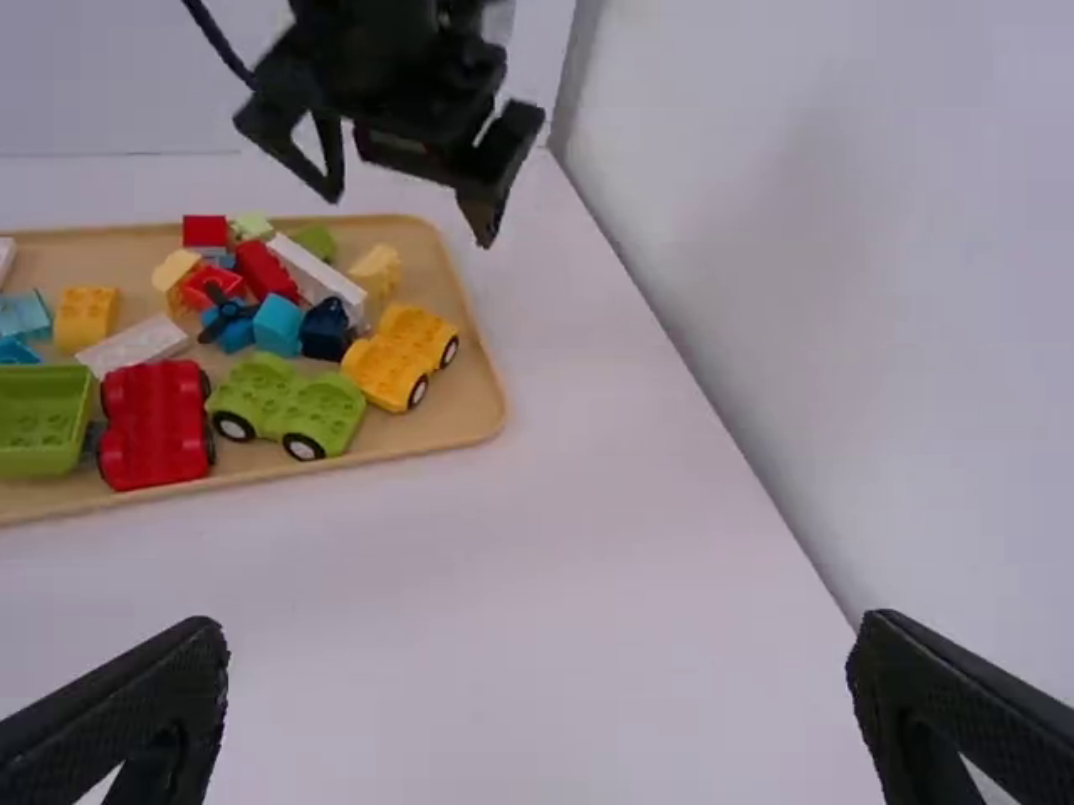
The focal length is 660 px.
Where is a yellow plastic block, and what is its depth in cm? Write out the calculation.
Position in the image: (378, 272)
Edges: (364, 254), (395, 285)
Size in pixels = √((395 − 364)² + (285 − 254)²) = 44 px
True size ≈ 3.5 cm
Distance from the camera = focal length × true size ÷ size in pixels = 660 × 3.5 ÷ 44 = 52.5 cm
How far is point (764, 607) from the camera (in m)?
0.447
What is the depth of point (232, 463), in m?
0.429
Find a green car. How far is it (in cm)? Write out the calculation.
Position in the image: (262, 401)
Edges: (218, 387), (357, 428)
Size in pixels = √((357 − 218)² + (428 − 387)²) = 145 px
True size ≈ 9.4 cm
Distance from the camera = focal length × true size ÷ size in pixels = 660 × 9.4 ÷ 145 = 42.8 cm
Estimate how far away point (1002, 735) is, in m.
0.065
